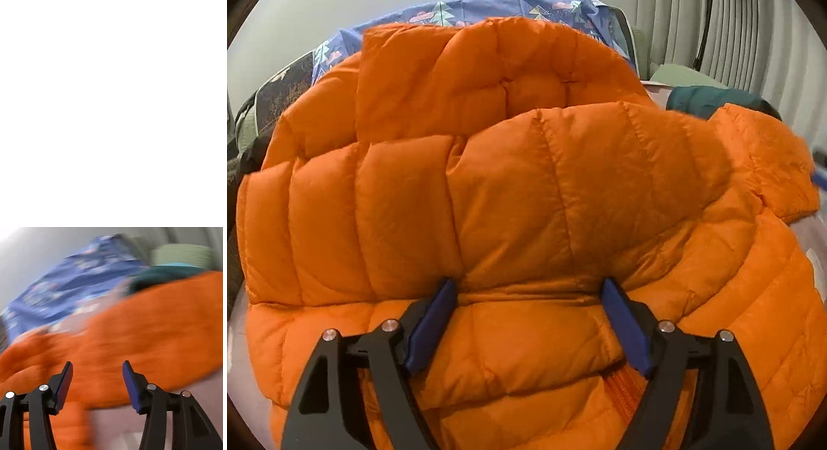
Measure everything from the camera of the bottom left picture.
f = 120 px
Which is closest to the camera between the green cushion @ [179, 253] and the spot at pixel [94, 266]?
The green cushion @ [179, 253]
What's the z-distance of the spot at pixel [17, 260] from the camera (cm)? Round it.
About 80 cm
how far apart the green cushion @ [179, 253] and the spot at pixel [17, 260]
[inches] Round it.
About 59 in
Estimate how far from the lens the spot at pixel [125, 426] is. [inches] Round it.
About 5 in
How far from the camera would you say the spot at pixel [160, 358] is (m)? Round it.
About 0.17 m
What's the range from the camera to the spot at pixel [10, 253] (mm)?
About 729 mm
